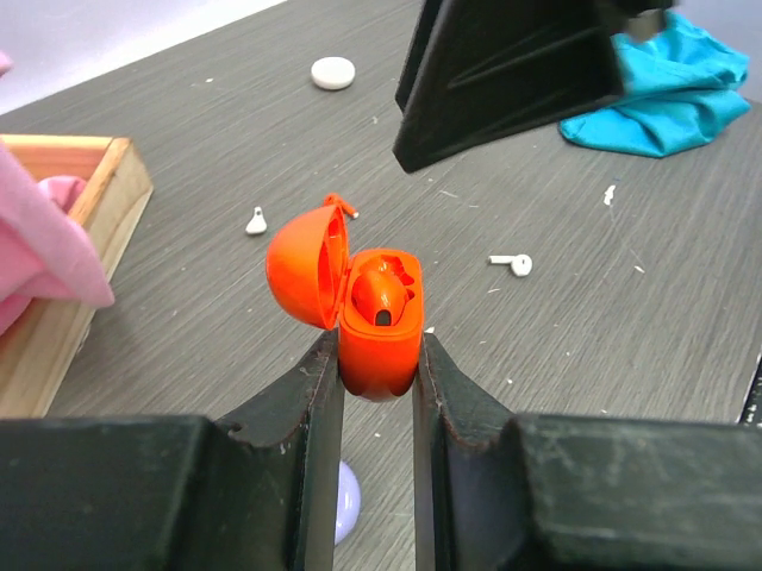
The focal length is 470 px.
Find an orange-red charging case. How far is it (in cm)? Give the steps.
Position in the image: (369, 292)
Edge pixels: (297, 217), (416, 366)
Size in pixels = sqrt((416 - 297)**2 + (366 - 217)**2) = 191 px
Actual size ~ 4.7 cm
Depth = focal length * actual size / size in pixels = 470 * 4.7 / 191 = 11.6 cm
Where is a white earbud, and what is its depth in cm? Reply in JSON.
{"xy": [519, 262], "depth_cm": 36.2}
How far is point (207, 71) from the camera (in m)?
0.555
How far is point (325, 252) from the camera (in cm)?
11.1
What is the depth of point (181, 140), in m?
0.467
